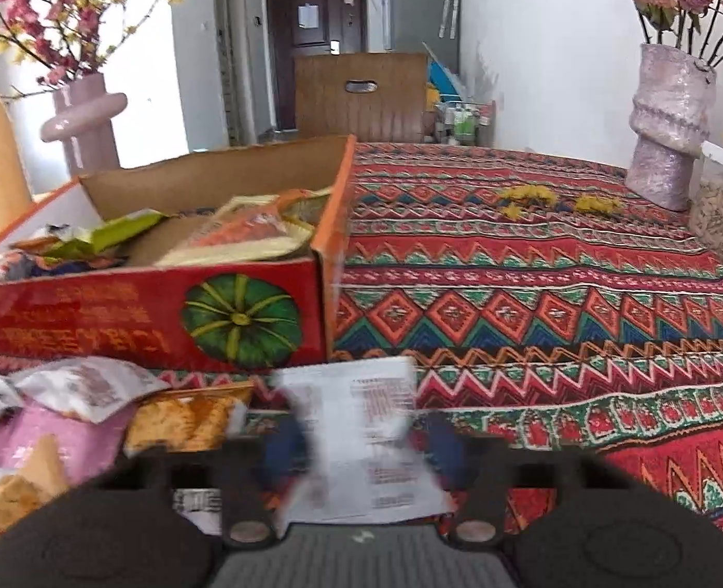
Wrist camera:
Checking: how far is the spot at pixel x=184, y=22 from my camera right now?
It's 2.1 metres away.

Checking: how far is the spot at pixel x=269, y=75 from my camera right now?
It's 4.0 metres away.

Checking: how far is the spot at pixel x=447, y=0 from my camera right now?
It's 2.2 metres away.

